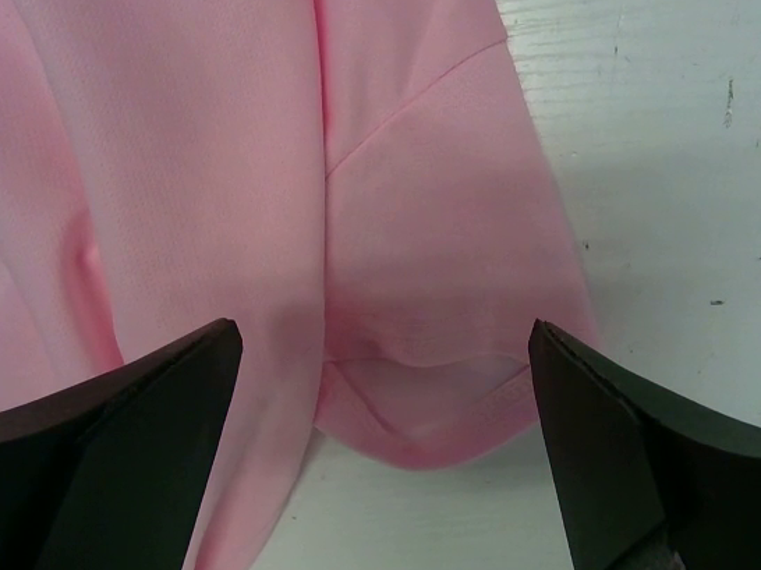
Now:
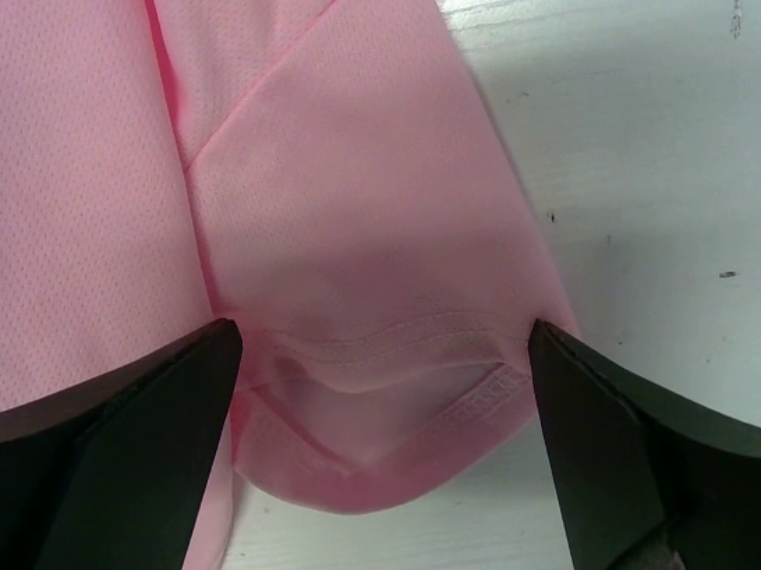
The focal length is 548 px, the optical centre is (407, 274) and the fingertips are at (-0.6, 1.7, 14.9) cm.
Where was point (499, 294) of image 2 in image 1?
[537, 300]
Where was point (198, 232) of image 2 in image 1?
[327, 226]
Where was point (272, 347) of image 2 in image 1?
[357, 328]
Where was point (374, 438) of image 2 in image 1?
[428, 414]
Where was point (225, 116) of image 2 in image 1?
[361, 140]
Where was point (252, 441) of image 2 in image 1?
[333, 403]
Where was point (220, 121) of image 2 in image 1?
[357, 144]
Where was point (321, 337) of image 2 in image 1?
[397, 321]
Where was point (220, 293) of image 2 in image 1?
[333, 275]
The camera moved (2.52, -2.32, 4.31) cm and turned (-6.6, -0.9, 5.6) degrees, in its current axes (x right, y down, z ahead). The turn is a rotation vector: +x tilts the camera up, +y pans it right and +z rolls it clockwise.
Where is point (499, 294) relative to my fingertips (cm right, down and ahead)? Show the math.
Same point in image 1: (537, 300)
Lens distortion: small
With the camera's turn undone = (537, 300) rotated by (6.6, 0.9, -5.6) degrees = (545, 224)
Parallax in y = 224 - 294 = -70 px
Pixels from centre = 224 - 274 = -50 px
Depth = (focal length * move down - pixels from centre * move ahead) / parallax = (548 * (-2.32) - (-50) * 4.31) / (-70) = (-1271.36 - (-215.5)) / (-70) = -1055.86 / (-70) = 15.1 cm
Right of the camera = (x - centre x) * depth / focal length = (499 - 407) * 15.1 / 548 = 2.5 cm
Down from the camera = (y - centre y) * depth / focal length = (294 - 274) * 15.1 / 548 = 0.6 cm
Offset = (right, down, depth) - fingertips = (2.5, 0.6, 15.1) - (-0.6, 1.7, 14.9) = (3.1, -1.1, 0.2) cm
Between the fingers? maybe
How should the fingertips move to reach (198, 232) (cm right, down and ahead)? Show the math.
Same point in image 1: (327, 226)
Lens distortion: small
With the camera's turn undone = (327, 226) rotated by (6.6, 0.9, -5.6) degrees = (327, 170)
Parallax in x = 327 - 198 = 129 px
Pixels from centre = 327 - 407 = -80 px
Depth = (focal length * move right - pixels from centre * move ahead) / parallax = (548 * 2.52 - (-80) * 4.31) / 129 = (1380.96 - (-344.8)) / 129 = 1725.76 / 129 = 13.4 cm
Right of the camera = (x - centre x) * depth / focal length = (198 - 407) * 13.4 / 548 = -5.1 cm
Down from the camera = (y - centre y) * depth / focal length = (232 - 274) * 13.4 / 548 = -1.0 cm
Offset = (right, down, depth) - fingertips = (-5.1, -1.0, 13.4) - (-0.6, 1.7, 14.9) = (-4.5, -2.7, -1.5) cm
Between the fingers? no
